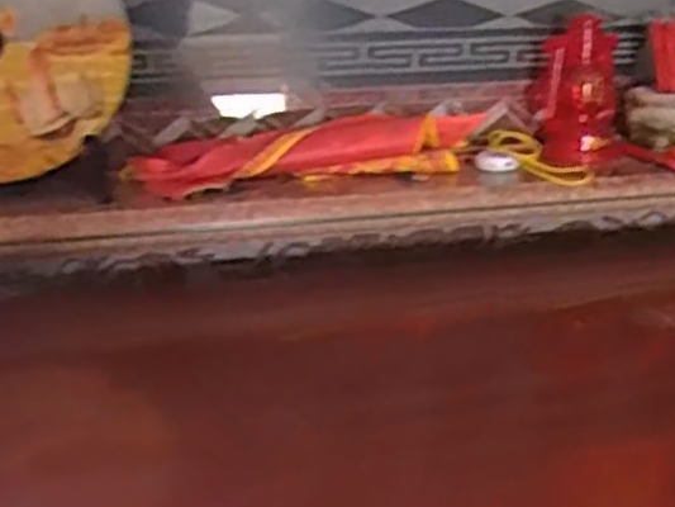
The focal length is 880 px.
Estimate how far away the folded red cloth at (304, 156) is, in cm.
93.8
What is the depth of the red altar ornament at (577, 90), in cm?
99.9
